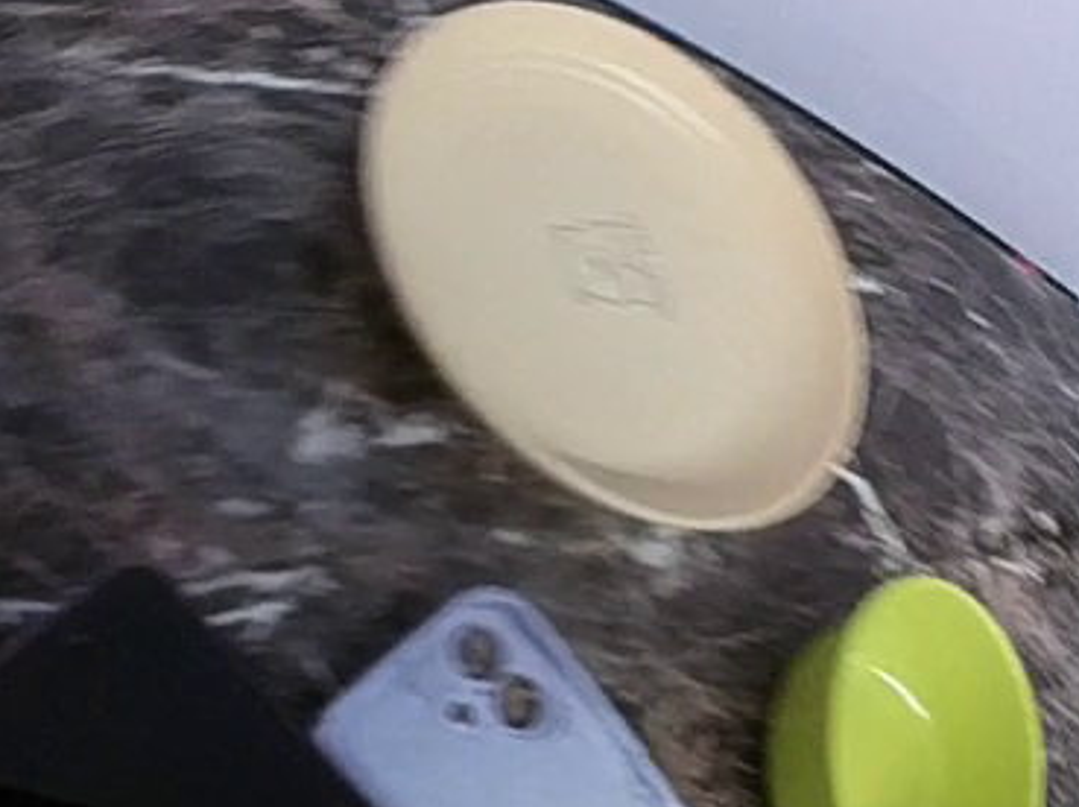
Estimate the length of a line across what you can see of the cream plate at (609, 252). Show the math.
True size ≈ 19.9 cm
Opposite edges: (410, 39), (823, 490)
Size in pixels = √((823 − 410)² + (490 − 39)²) = 612 px
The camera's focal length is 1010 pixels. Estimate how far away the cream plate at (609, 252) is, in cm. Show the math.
Distance from the camera = focal length × true size / size in pixels = 1010 × 19.9 / 612 = 32.8 cm
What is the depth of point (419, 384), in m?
0.291
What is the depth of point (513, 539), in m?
0.291
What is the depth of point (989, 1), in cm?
40.0
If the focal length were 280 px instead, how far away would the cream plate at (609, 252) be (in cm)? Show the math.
Distance from the camera = focal length × true size / size in pixels = 280 × 19.9 / 612 = 9.1 cm
